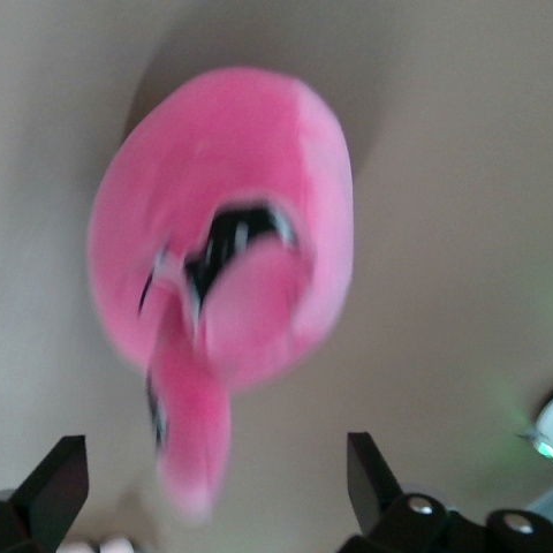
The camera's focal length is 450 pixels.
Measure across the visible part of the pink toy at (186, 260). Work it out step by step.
Real size: about 14.5 cm
Endpoints: (96, 200), (314, 345)
Size in the image = sqrt((314 - 96)^2 + (345 - 200)^2) = 262 px
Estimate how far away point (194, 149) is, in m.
0.20
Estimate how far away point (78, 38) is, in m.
0.25
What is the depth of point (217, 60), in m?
0.27
